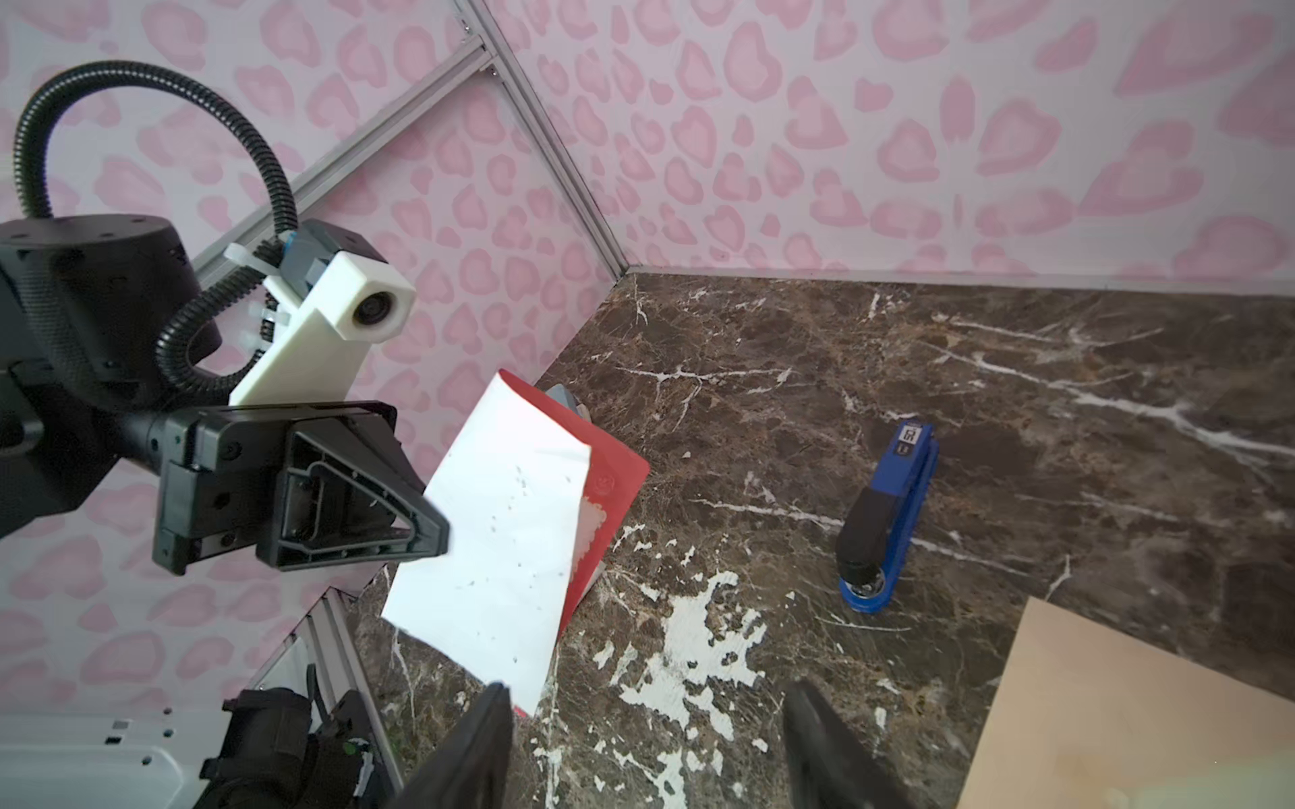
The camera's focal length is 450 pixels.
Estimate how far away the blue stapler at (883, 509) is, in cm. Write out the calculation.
Real size: about 15.1 cm
Edge pixels: (852, 608), (912, 422)
Size in pixels = sqrt((912 - 852)^2 + (608 - 422)^2) = 195 px
Distance = focal length * real size / size in pixels = 450 * 15.1 / 195 = 34.8 cm
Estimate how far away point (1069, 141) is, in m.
0.382
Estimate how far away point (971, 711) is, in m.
0.287
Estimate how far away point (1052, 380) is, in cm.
38.4
